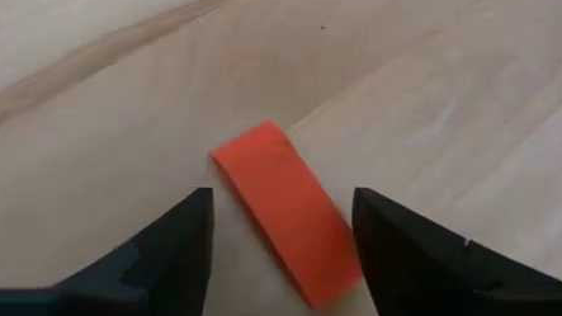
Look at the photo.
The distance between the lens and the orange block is 10.7 cm.
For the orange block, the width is 1.9 cm.
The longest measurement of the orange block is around 4.8 cm.
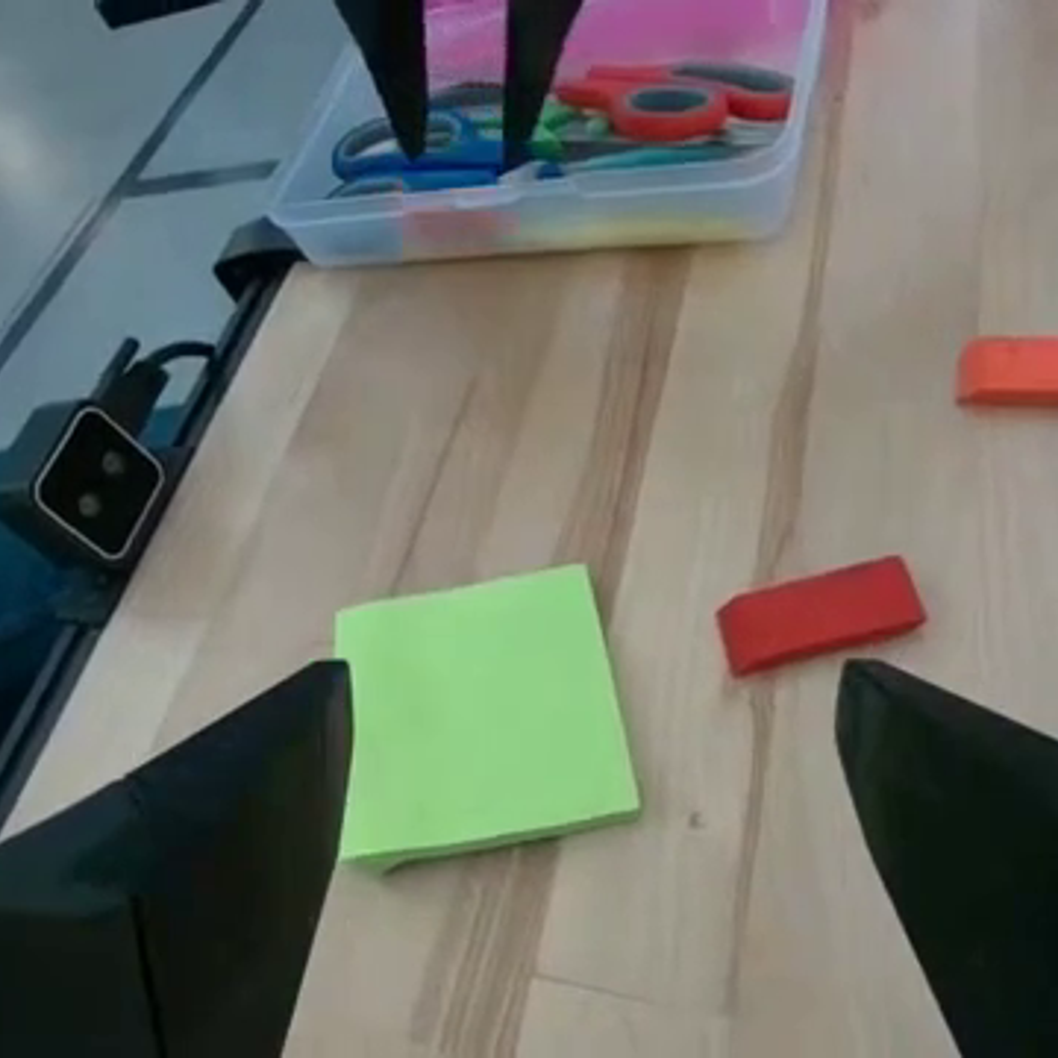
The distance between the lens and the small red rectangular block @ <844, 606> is 24.3 cm.
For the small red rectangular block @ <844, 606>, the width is 2.0 cm.
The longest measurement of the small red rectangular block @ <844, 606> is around 4.9 cm.
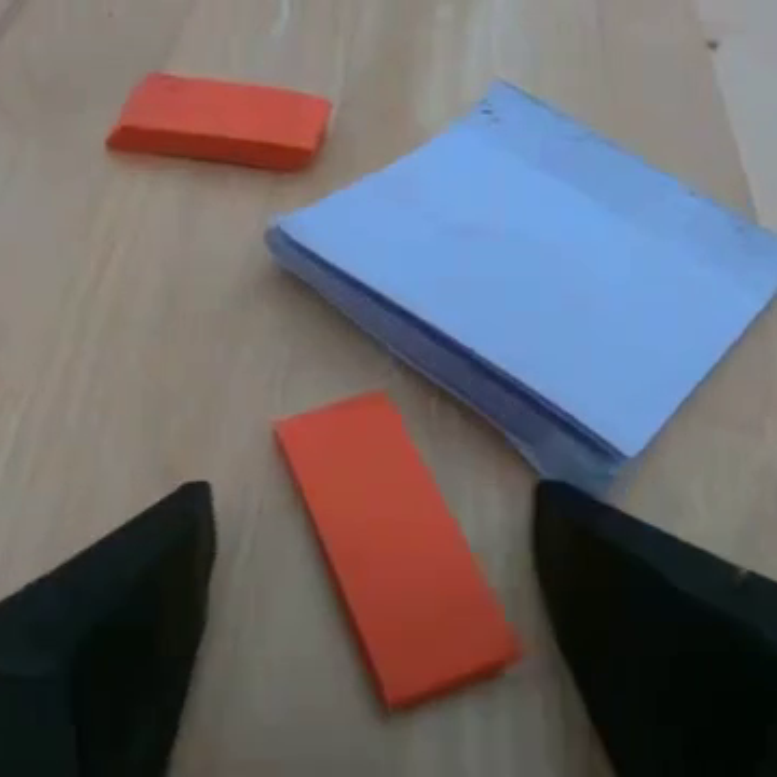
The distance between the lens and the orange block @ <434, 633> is 8.4 cm.
